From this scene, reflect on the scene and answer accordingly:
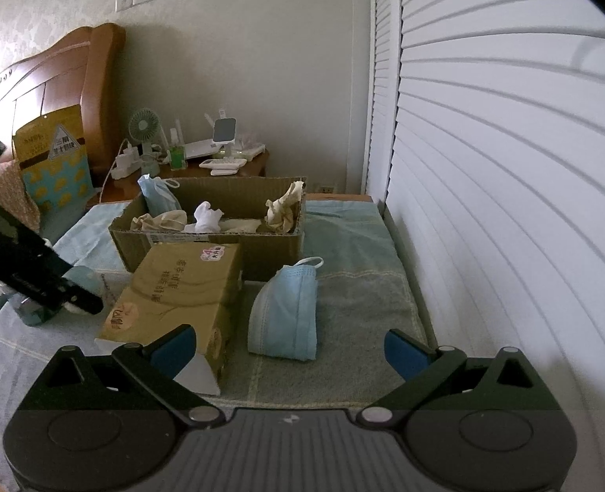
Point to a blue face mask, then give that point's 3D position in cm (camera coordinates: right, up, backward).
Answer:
(286, 310), at (-1.3, -5.3, -23.8)

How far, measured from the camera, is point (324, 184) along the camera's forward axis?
3.403ft

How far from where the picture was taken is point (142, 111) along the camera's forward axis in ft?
2.284

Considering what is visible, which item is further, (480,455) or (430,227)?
(430,227)

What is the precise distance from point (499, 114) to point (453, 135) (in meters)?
0.081

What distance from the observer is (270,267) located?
29.8 centimetres

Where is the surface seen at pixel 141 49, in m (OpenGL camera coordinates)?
(-0.554, 0.704, -0.747)

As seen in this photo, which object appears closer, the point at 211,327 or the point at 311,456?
the point at 311,456

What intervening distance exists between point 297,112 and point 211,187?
0.626m

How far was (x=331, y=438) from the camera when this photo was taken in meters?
0.047

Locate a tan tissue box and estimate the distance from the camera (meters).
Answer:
(179, 290), 0.215 meters

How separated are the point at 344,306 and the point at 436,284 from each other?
0.097 m

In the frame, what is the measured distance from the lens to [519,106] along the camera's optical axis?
0.129m

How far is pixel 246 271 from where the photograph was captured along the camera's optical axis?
30.4 centimetres

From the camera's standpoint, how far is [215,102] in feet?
2.879

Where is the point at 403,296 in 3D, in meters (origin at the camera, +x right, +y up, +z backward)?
(0.105, -0.051, -0.290)

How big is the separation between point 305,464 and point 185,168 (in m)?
0.885

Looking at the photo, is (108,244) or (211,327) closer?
(211,327)

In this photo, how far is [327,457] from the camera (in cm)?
4.1
